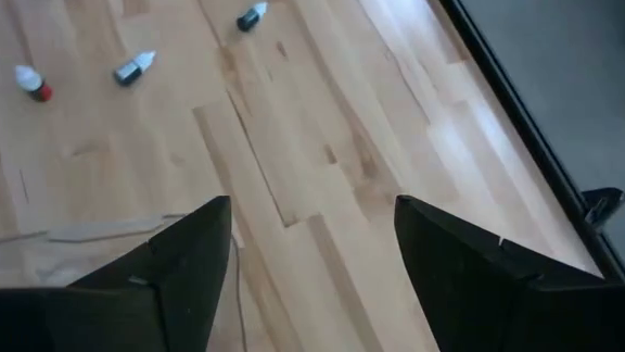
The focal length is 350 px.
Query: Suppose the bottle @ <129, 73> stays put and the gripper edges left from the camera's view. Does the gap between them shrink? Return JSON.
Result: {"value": "yes"}
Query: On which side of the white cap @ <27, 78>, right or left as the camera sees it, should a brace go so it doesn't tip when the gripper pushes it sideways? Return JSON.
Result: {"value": "left"}
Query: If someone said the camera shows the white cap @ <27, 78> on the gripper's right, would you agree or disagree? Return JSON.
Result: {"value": "disagree"}
